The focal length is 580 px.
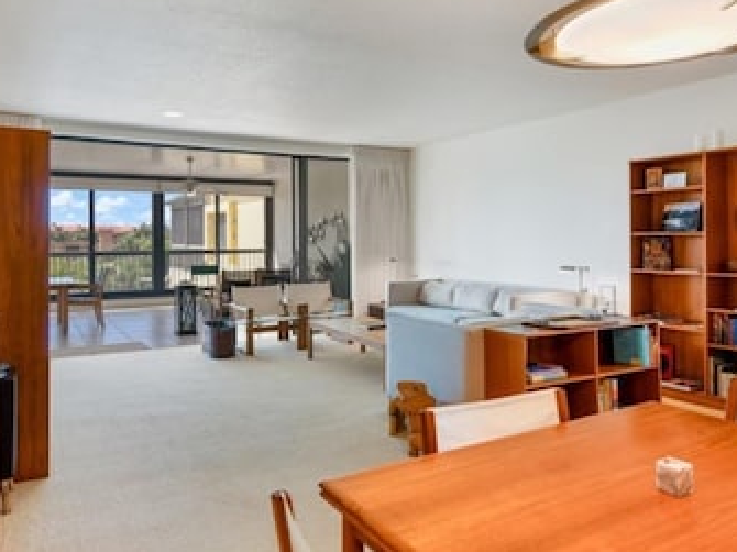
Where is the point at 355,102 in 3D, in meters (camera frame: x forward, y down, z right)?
(5.13, -1.58, -0.13)

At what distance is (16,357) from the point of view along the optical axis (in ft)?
9.88

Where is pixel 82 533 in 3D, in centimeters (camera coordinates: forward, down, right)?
(263, 117, -131)

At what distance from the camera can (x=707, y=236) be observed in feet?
14.6

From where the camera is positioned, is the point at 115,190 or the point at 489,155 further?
the point at 115,190

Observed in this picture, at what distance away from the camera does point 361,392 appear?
16.3 ft

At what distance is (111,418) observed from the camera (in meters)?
4.27

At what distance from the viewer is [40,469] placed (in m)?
3.19

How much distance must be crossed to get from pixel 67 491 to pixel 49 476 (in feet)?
0.89

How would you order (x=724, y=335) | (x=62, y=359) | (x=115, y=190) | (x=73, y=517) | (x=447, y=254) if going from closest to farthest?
(x=73, y=517), (x=724, y=335), (x=62, y=359), (x=447, y=254), (x=115, y=190)

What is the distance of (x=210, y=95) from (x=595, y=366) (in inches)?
142

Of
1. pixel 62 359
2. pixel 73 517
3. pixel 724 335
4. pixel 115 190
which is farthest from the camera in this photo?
pixel 115 190

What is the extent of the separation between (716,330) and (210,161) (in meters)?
7.53

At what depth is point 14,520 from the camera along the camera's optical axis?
272cm

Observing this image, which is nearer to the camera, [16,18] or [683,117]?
[16,18]

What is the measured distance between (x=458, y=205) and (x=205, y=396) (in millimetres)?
3937

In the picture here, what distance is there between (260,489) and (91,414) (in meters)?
2.00

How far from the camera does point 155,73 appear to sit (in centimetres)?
410

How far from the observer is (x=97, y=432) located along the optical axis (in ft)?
13.0

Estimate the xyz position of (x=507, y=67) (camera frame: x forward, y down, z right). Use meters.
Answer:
(4.14, -1.52, 0.99)

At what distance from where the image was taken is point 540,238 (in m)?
6.09

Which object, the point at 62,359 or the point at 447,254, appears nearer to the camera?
the point at 62,359

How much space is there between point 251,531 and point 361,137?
5.30m
